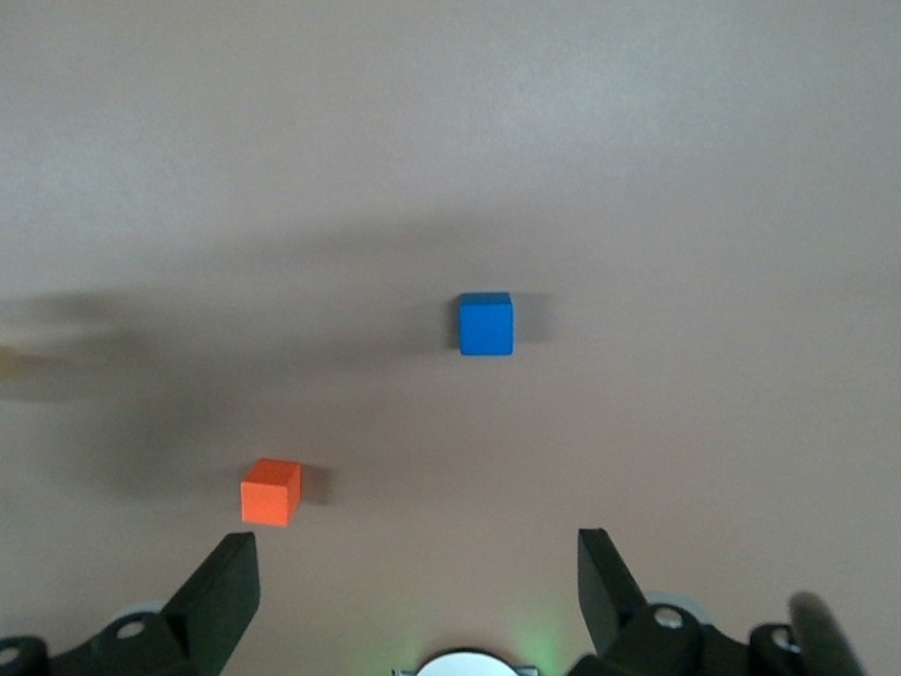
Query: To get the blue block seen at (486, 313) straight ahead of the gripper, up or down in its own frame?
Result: In the gripper frame, pointing straight at the blue block seen at (486, 313) requires the gripper to move up.
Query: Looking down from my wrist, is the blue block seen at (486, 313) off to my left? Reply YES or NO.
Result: NO
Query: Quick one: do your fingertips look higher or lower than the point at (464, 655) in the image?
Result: In the image, the fingertips appear higher than the point at (464, 655).
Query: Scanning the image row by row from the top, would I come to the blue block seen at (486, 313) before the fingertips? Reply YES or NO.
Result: YES.
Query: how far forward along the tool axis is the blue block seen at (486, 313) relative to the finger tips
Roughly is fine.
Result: The blue block seen at (486, 313) is 14 inches ahead.
